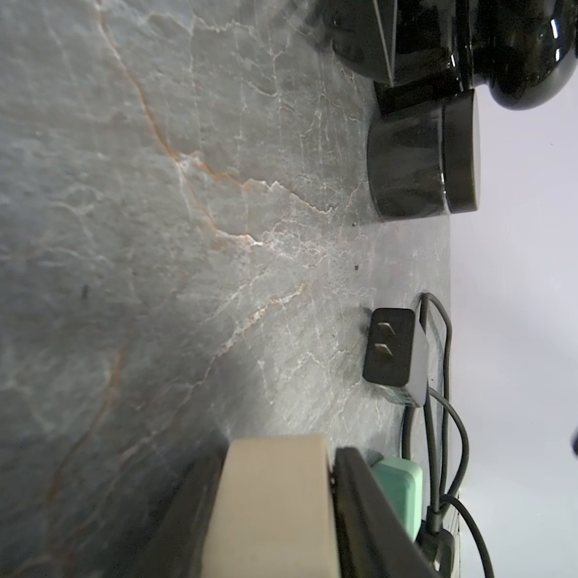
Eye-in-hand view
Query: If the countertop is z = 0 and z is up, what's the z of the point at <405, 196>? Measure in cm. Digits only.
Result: 2.0
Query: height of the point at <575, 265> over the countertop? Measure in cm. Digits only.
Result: 15.2
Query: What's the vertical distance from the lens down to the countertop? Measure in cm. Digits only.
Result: 7.3
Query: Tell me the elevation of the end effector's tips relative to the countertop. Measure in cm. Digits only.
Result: 1.7
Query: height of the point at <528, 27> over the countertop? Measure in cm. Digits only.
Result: 8.3
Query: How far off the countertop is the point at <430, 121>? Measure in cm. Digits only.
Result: 3.7
